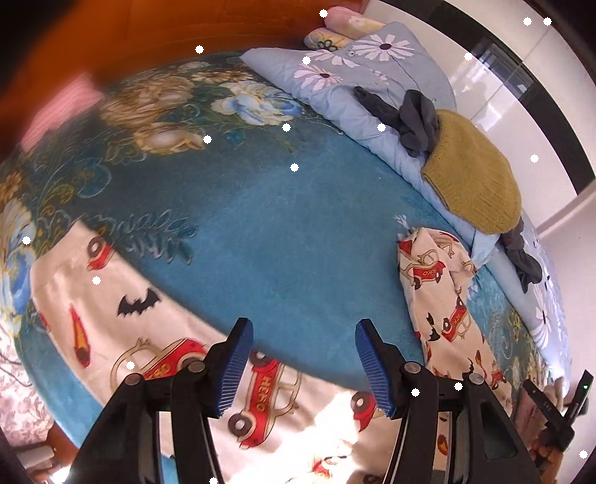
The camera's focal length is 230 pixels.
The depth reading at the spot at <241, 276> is 8.9 inches.
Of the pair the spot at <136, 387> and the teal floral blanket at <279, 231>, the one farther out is the teal floral blanket at <279, 231>.
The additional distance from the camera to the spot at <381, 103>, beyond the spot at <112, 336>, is 9.5 inches.
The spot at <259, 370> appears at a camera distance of 7.4 inches.
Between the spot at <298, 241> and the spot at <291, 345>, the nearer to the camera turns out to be the spot at <291, 345>.
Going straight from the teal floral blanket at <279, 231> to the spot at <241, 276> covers 2.9 inches.
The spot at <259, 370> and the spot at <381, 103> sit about 20.8 inches from each other.
